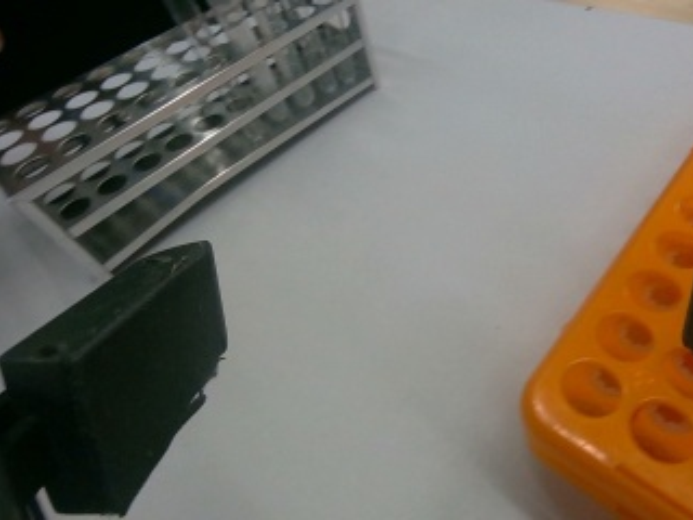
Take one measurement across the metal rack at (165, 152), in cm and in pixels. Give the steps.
True size: about 23.6 cm
Edges: (22, 211), (361, 37)
Size in the image = sqrt((361 - 22)^2 + (211 - 37)^2) = 381 px
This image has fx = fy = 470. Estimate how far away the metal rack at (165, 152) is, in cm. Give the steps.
Depth = focal length * true size / size in the image = 470 * 23.6 / 381 = 29.1 cm
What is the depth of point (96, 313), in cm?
6.2
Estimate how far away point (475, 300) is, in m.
0.23
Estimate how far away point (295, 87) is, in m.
0.32
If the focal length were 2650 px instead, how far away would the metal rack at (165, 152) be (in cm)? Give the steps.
Depth = focal length * true size / size in the image = 2650 * 23.6 / 381 = 164.1 cm
